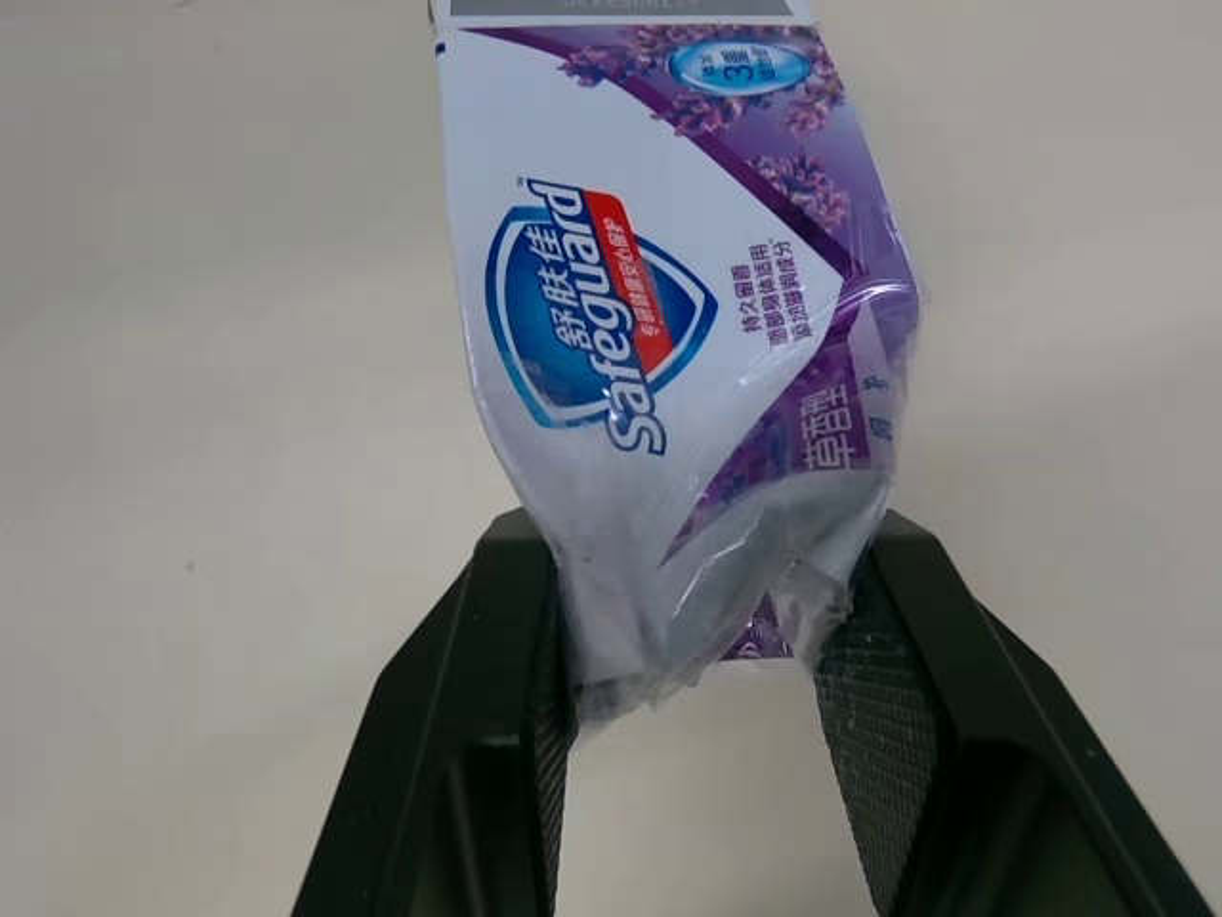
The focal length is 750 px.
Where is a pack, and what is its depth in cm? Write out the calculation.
Location: (690, 291)
Opposite edges: (471, 367), (917, 306)
Size in pixels = √((917 - 471)² + (367 - 306)²) = 450 px
Real size ≈ 5.3 cm
Depth = focal length · real size / size in pixels = 750 · 5.3 / 450 = 8.8 cm
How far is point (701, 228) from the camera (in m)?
0.089
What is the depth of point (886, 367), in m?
0.082
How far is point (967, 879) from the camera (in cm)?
6.3
